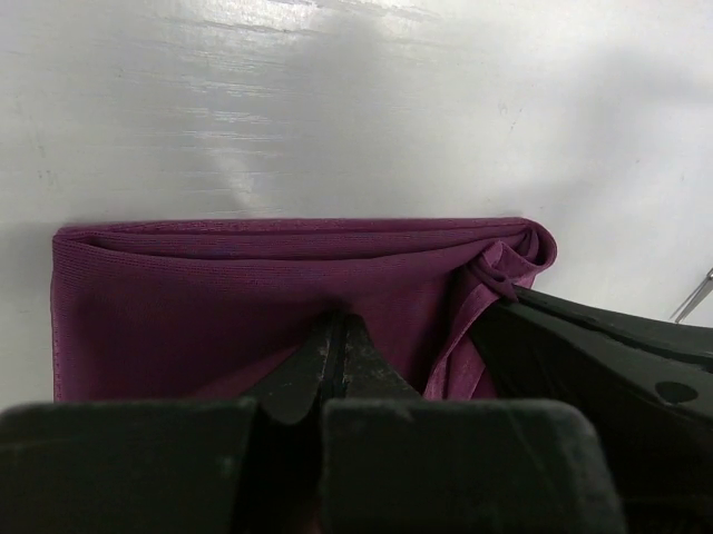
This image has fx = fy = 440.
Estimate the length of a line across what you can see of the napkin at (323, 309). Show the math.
True size ~ 12.7 cm
Opposite edges: (51, 311), (486, 308)
Size in the image = sqrt((486 - 51)**2 + (311 - 308)**2) = 435 px
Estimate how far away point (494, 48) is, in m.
0.132
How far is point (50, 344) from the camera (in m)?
0.105
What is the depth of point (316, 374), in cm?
9.2
